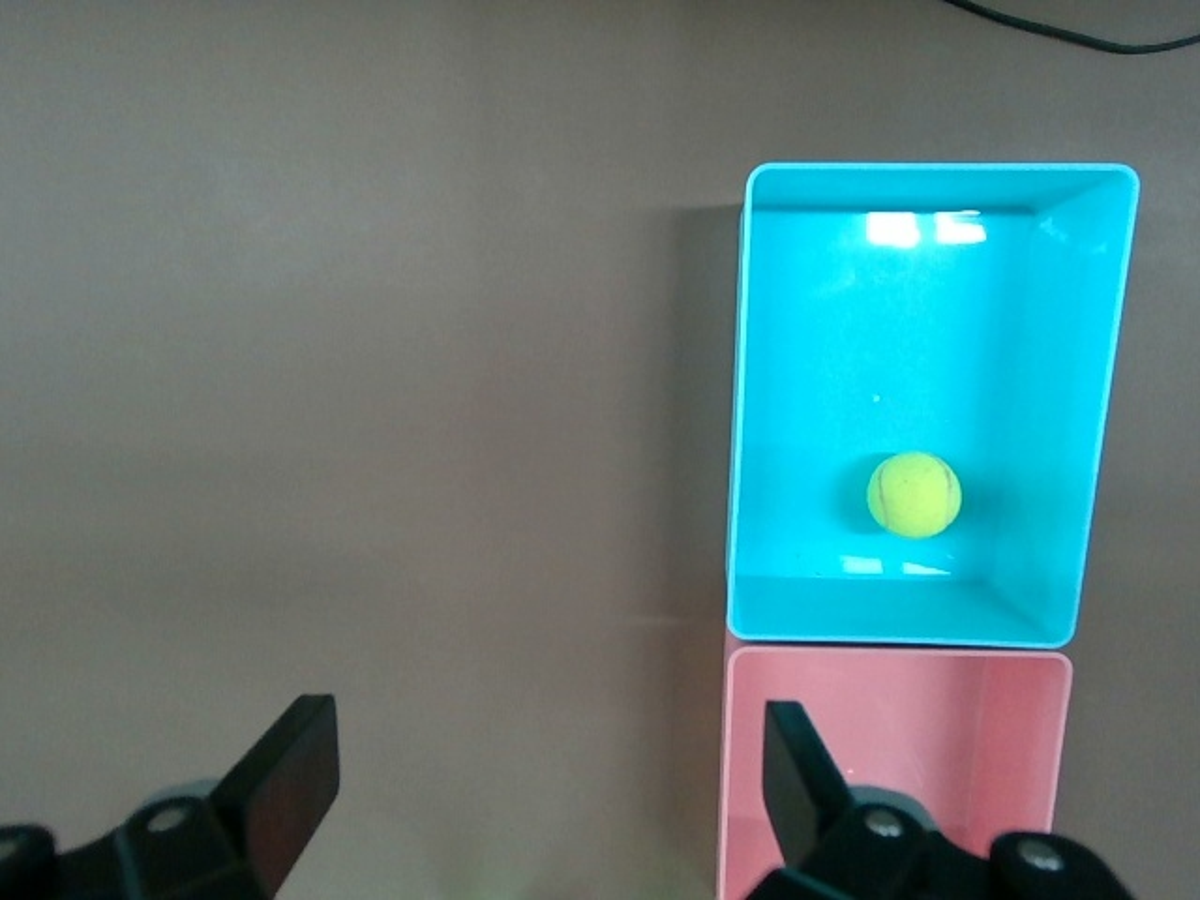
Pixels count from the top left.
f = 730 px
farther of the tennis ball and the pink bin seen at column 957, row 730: The pink bin
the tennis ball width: 65 mm
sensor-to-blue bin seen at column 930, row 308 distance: 557 mm
